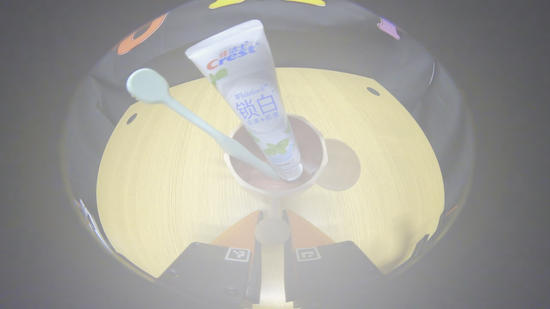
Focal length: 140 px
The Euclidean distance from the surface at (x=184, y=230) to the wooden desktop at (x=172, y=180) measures 4 inches.
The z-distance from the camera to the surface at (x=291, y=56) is 13 inches.
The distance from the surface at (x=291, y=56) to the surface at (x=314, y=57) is 3 inches.
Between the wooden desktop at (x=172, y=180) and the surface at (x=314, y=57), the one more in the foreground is the wooden desktop at (x=172, y=180).
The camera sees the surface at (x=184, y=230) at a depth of 6 inches.
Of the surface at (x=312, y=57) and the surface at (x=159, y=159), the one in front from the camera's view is the surface at (x=159, y=159).
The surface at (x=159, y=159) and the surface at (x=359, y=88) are 23 inches apart.
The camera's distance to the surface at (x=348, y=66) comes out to 14 inches.
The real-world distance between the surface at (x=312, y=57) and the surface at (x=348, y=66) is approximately 7 inches.
